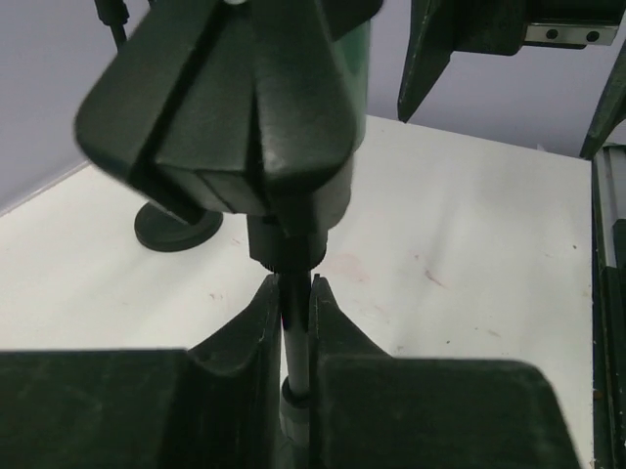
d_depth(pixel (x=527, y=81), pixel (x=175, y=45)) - 538 millimeters
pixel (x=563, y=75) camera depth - 574 millimeters
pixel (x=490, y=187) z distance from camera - 539 millimeters
